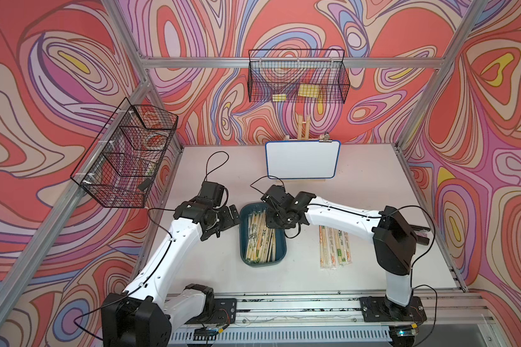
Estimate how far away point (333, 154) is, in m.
0.944
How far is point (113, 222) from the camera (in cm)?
78.7
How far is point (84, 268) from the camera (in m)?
0.667
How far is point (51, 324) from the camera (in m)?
0.566
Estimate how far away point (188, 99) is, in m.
1.056
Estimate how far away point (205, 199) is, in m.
0.625
